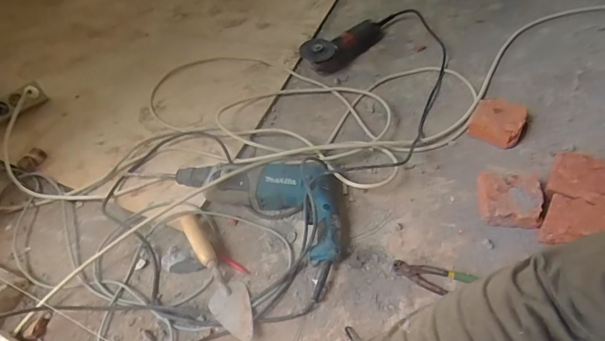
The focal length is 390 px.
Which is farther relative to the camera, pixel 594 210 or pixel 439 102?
pixel 439 102

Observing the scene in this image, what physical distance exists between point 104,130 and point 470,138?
0.89m

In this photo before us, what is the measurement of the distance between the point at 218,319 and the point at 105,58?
0.92 m

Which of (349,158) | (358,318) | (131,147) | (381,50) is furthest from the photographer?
(381,50)

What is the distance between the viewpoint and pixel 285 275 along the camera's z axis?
738 millimetres

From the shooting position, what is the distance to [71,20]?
1436 mm

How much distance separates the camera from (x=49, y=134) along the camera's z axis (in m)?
1.01

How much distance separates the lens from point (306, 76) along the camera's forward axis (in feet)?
3.45

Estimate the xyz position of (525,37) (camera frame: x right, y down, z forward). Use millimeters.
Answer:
(632, -376, 1116)

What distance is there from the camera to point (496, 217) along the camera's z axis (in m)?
0.73

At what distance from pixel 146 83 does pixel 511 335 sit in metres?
1.05

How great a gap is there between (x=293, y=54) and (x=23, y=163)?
73.8cm

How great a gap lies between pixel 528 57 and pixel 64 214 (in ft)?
4.03

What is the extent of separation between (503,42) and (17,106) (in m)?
1.33

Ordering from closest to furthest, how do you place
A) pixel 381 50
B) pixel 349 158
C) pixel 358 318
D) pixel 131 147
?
pixel 358 318 → pixel 349 158 → pixel 131 147 → pixel 381 50

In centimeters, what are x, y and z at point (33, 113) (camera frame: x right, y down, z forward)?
(-74.9, -16.0, 109.8)

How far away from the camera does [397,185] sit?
0.85 meters

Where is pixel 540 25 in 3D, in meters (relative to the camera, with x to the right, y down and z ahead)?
(0.695, -0.424, 1.150)

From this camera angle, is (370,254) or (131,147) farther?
(131,147)

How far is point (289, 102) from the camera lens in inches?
40.01

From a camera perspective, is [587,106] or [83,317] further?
[587,106]

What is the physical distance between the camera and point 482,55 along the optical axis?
107.7 cm

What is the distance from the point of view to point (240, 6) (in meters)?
1.25
